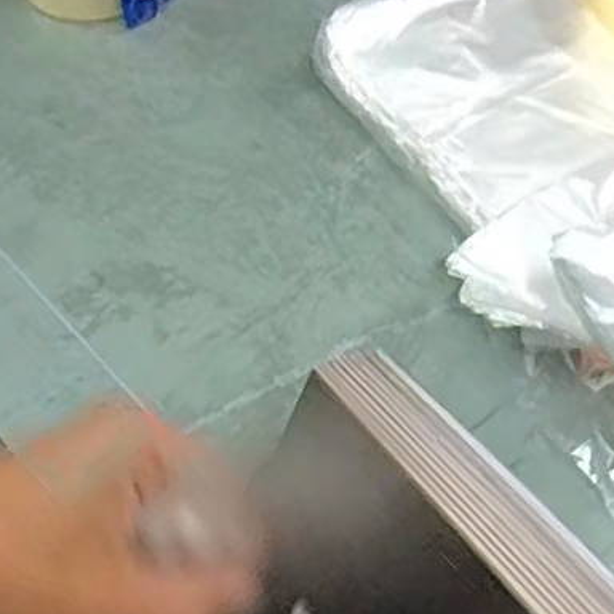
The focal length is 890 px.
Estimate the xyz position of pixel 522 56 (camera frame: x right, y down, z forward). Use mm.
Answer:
(133, -153, 569)

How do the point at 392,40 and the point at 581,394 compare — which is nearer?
the point at 581,394

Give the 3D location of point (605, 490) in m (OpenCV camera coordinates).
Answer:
(0.146, 0.090, 0.429)

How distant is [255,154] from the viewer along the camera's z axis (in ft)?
1.882

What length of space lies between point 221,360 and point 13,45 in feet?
0.998

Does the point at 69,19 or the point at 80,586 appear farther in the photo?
the point at 69,19

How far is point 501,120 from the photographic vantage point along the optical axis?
538 millimetres

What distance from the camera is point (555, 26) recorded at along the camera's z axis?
0.586 m

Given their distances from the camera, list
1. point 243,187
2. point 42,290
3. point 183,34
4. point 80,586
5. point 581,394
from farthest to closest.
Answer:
1. point 183,34
2. point 243,187
3. point 42,290
4. point 581,394
5. point 80,586

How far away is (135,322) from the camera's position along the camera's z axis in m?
0.491

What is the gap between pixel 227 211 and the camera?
54.6 centimetres

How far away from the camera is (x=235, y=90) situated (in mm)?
605

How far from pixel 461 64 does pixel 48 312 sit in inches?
11.40

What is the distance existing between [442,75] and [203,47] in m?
0.171

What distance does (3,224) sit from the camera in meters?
0.538

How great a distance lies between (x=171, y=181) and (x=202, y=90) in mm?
84

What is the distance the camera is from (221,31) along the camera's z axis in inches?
25.11

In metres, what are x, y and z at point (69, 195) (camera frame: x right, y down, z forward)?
(-0.143, -0.066, 0.551)

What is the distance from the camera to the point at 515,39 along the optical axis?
576 millimetres

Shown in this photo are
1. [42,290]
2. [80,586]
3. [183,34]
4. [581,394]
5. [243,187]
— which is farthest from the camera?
[183,34]

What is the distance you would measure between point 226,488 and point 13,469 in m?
0.059

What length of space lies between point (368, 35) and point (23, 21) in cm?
24.8

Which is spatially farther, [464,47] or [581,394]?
[464,47]
